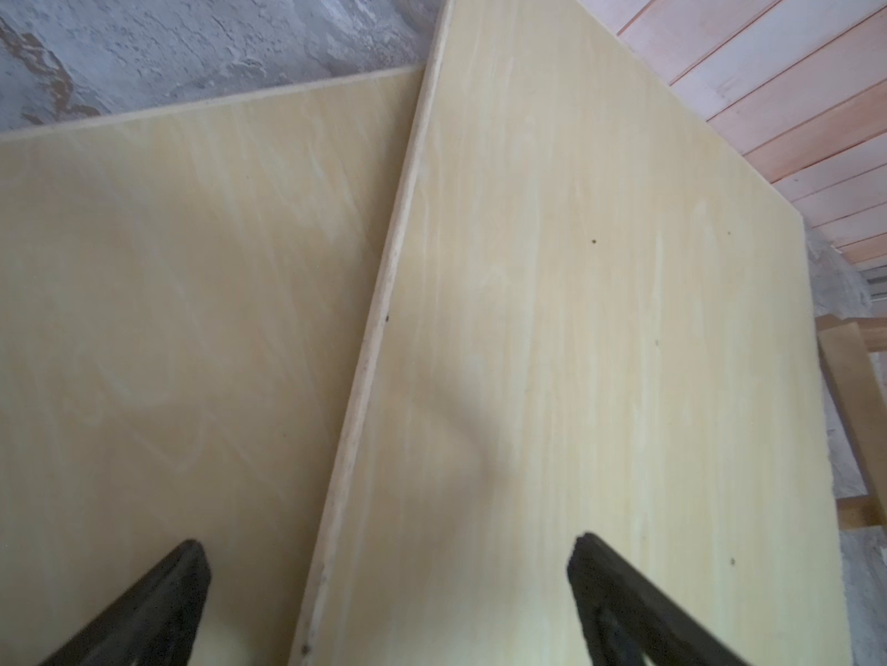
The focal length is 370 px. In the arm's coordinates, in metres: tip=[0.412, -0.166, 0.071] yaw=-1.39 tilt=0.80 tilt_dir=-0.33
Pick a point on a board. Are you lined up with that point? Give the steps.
Board: pixel (120, 276)
Going straight down, the gripper lands at: (386, 547)
Offset right in the image ≈ -0.068 m
Offset up in the image ≈ 0.066 m
Image right, in the arm's axes = (cos(yaw), sin(yaw)) = (cos(-1.39), sin(-1.39)) = (0.180, -0.984)
Image up, in the arm's axes = (-sin(yaw), cos(yaw)) = (0.984, 0.180)
Move = offset right × image right + offset up × image up = -0.068 × (0.180, -0.984) + 0.066 × (0.984, 0.180) = (0.053, 0.079) m
Target = tip + move = (0.412, -0.166) + (0.053, 0.079) = (0.465, -0.087) m
Distance to move = √(0.053² + 0.079²) = 0.095 m
Lined up (within 0.02 m)? 0.095 ≥ 0.02, so no
